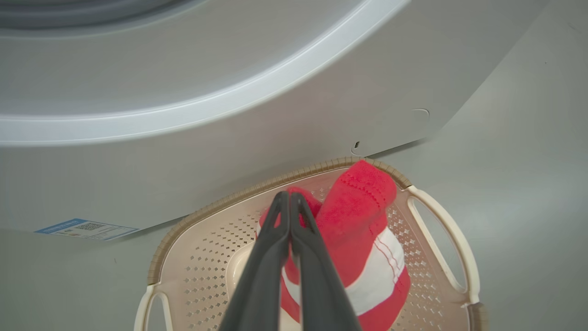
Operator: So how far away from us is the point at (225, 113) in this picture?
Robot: 181 millimetres.
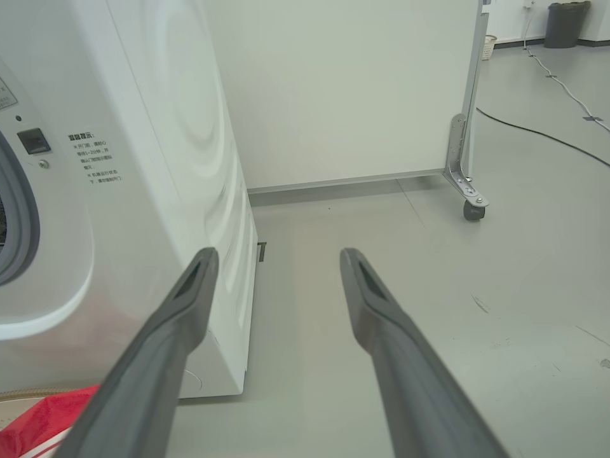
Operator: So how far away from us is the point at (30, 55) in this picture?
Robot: 184 millimetres.
